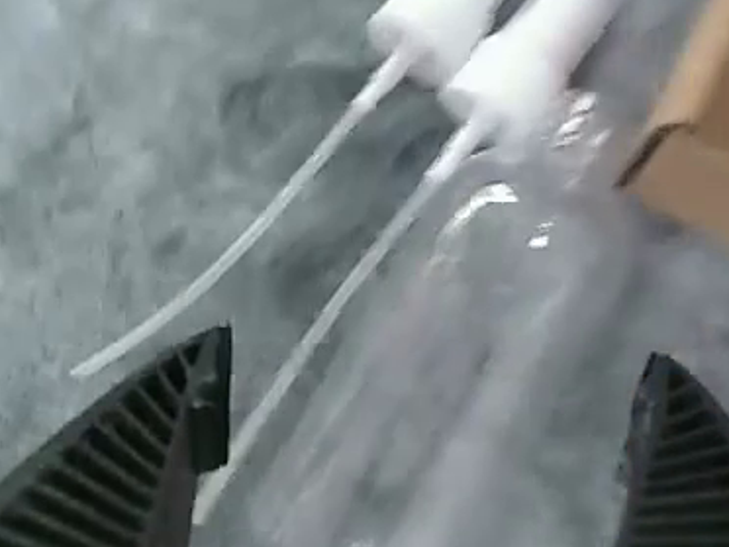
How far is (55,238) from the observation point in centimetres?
21.1

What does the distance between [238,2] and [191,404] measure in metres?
0.129

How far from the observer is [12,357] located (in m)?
0.209

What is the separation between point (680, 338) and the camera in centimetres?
19.1

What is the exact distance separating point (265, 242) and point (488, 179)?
5.3 cm

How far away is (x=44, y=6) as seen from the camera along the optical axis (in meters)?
0.220

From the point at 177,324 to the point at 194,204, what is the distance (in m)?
0.028

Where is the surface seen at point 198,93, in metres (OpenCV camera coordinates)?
(-0.040, -0.044, 0.212)

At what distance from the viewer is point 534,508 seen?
0.191 m

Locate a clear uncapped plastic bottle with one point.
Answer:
(473, 414)

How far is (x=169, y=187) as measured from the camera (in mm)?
209

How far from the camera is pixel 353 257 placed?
0.663ft

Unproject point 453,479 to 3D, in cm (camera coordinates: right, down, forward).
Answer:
(1.9, 4.4, 19.3)

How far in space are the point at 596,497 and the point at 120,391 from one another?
0.374ft

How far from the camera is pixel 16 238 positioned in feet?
0.698
